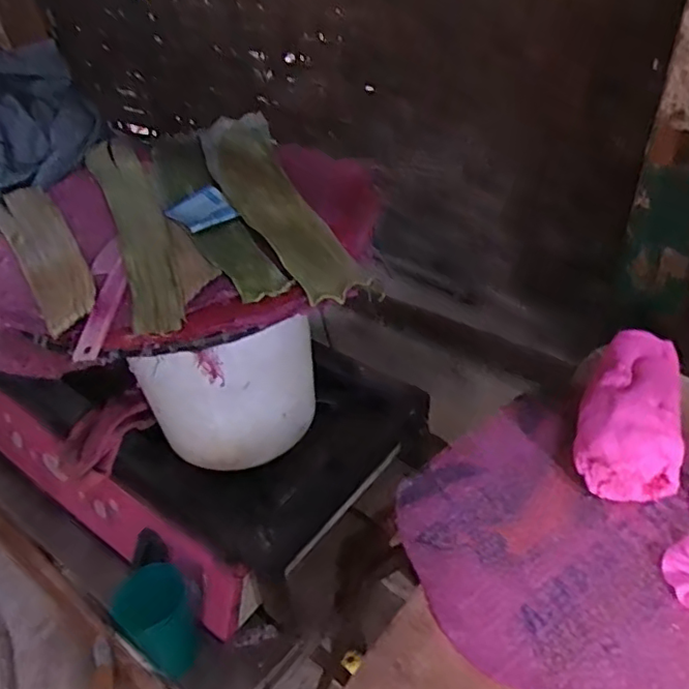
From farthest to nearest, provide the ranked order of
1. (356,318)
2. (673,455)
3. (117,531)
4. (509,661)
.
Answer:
(356,318), (117,531), (673,455), (509,661)

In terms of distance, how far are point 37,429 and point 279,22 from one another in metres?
0.770

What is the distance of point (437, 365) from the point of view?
1139 millimetres

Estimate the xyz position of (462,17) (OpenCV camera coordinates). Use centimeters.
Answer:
(16.3, -45.2, 87.2)

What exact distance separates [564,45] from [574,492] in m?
0.540

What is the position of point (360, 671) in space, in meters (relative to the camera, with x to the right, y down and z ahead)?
(0.013, 0.257, 0.496)

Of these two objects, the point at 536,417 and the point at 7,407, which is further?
the point at 7,407

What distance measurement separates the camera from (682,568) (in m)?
0.545

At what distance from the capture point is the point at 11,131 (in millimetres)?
873

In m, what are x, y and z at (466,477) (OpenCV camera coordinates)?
(0.122, 0.133, 0.635)

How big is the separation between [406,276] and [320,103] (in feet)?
1.062

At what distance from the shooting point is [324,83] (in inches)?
40.22

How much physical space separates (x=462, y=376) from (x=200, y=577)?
57.6cm

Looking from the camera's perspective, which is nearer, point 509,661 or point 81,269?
point 509,661

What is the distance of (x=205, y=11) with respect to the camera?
1154mm

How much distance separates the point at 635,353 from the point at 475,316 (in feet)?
1.370

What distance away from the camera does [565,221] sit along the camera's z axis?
2.885 feet

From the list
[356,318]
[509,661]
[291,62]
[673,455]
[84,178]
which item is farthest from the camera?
[356,318]

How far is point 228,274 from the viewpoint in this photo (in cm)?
55.8

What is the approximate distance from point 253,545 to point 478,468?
0.807 feet

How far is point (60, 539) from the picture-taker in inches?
38.54

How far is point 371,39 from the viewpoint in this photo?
3.154 feet

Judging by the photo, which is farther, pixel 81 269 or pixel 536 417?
pixel 536 417
